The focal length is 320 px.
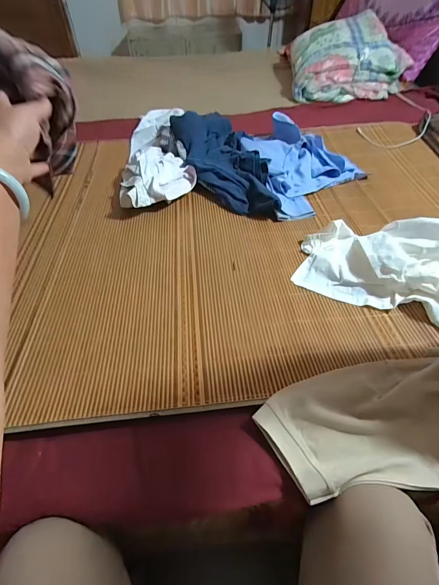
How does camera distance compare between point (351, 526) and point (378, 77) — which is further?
point (378, 77)

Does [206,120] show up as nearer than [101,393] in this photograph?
No

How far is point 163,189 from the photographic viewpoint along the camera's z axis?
803 mm

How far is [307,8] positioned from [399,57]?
1.072 metres

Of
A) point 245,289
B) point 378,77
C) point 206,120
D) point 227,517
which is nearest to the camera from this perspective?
point 227,517

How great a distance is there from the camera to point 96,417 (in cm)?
46.3

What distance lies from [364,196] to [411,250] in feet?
1.114

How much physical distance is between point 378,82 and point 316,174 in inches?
27.00

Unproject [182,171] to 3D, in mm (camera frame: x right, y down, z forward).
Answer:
(-101, -329, 867)

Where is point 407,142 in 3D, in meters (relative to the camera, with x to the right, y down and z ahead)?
(0.626, -0.500, 1.060)

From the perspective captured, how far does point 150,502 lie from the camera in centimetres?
39.7

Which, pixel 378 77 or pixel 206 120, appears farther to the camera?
pixel 378 77

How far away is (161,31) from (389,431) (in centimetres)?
255.9

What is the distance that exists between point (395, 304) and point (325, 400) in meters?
0.262

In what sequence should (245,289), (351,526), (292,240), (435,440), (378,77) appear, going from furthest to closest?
1. (378,77)
2. (292,240)
3. (245,289)
4. (435,440)
5. (351,526)

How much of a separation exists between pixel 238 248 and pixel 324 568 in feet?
1.838

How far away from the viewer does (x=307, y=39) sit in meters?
1.385

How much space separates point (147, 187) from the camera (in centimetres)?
79.3

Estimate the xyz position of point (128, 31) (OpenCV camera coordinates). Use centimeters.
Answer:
(-63.1, -181.2, 221.1)

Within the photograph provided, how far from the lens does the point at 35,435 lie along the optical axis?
0.443 m

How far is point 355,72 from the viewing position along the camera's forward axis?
123.9 cm

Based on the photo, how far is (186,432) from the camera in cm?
44.0

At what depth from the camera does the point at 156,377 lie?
0.507m
